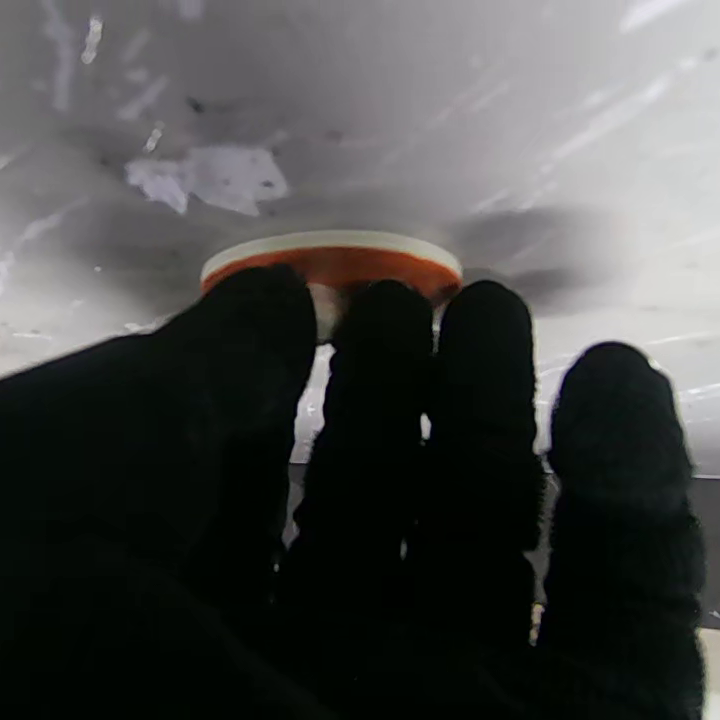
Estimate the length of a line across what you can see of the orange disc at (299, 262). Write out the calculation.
True span ≈ 4.8 cm
Edge pixels: (210, 258), (462, 270)
Span in the image = √((462 - 210)² + (270 - 258)²) = 252 px
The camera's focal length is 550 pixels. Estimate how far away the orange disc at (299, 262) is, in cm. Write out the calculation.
Distance = focal length × true span / span in the image = 550 × 4.8 / 252 = 10.5 cm
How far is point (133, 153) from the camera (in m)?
0.078
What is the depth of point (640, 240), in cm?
8.8
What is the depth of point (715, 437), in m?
0.222
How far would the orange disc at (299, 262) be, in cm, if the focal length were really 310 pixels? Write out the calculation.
Distance = focal length × true span / span in the image = 310 × 4.8 / 252 = 5.9 cm
